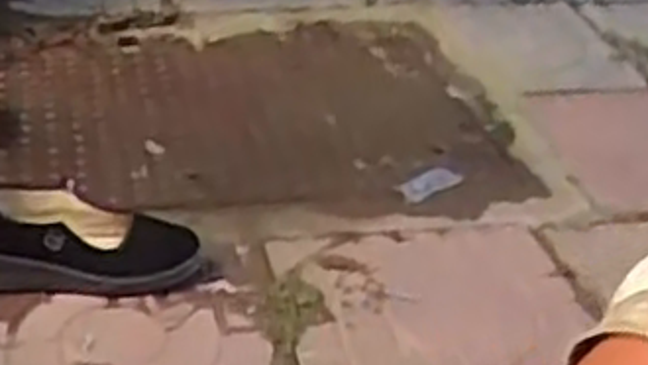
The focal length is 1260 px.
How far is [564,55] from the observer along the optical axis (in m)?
1.779

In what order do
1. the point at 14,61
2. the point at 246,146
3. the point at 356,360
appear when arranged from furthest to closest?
the point at 14,61, the point at 246,146, the point at 356,360

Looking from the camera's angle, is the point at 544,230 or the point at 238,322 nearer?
the point at 238,322

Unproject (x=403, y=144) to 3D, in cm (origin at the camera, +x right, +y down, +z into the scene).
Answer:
(9.5, -4.6, 153.2)

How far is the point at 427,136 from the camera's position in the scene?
5.083 ft

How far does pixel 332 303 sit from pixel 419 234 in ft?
0.540

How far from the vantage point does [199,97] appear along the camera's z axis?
1.626 metres

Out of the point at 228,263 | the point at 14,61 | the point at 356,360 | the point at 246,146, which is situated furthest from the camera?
the point at 14,61

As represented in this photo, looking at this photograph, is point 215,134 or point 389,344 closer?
point 389,344

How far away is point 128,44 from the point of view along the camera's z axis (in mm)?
1768

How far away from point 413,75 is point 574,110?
212mm

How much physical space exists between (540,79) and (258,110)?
0.396 metres

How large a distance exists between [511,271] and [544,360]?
0.522 ft

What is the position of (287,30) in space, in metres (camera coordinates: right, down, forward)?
(-0.053, -0.223, 1.850)

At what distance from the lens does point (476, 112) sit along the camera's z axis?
1614 mm

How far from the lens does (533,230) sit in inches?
54.25

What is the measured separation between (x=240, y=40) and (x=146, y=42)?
13.5cm

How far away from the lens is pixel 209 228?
1345mm

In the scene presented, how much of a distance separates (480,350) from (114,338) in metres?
0.335

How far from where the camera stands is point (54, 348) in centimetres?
115.1

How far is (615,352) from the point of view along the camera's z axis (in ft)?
1.042

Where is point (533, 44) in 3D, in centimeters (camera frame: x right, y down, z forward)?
(29.4, -19.6, 181.0)
